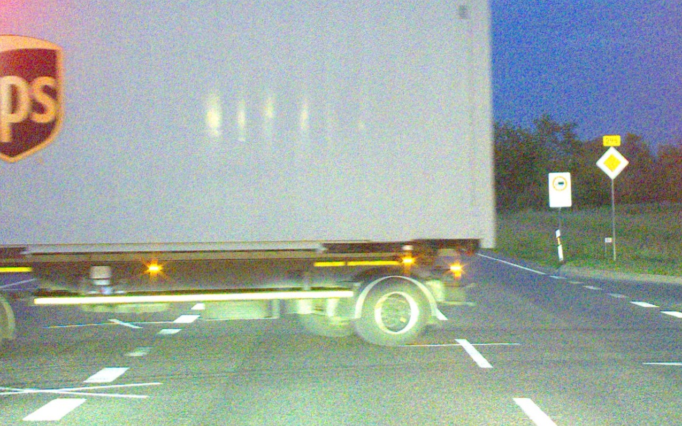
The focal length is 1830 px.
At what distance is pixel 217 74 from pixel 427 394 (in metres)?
5.66

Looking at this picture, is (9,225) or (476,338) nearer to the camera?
(9,225)

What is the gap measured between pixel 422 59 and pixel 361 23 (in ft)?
2.67

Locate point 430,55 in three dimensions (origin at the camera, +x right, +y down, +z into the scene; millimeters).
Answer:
(997, -1756, 20527)

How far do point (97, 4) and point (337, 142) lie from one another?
9.88 feet

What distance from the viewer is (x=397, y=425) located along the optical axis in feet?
43.1

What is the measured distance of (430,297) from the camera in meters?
20.8

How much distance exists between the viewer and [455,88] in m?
20.6

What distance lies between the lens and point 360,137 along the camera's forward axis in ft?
66.3

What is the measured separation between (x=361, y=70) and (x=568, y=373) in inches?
186

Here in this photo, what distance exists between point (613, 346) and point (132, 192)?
578 centimetres

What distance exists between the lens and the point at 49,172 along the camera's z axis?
751 inches

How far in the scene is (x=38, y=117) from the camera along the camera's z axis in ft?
62.3

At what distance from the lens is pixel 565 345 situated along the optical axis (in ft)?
68.9

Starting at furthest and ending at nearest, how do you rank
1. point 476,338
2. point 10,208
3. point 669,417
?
point 476,338 > point 10,208 > point 669,417

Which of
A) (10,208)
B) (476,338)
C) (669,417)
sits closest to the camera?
(669,417)

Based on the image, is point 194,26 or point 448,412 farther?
point 194,26

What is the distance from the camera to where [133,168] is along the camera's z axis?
1932 cm

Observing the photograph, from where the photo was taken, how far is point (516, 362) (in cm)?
1855

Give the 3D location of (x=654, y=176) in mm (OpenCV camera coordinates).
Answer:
(7814, -917, 45701)

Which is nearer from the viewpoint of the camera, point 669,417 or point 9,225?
point 669,417

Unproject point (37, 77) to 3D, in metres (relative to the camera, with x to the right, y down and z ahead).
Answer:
(-3.14, -1.40, 19.00)

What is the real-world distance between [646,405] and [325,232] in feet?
20.3
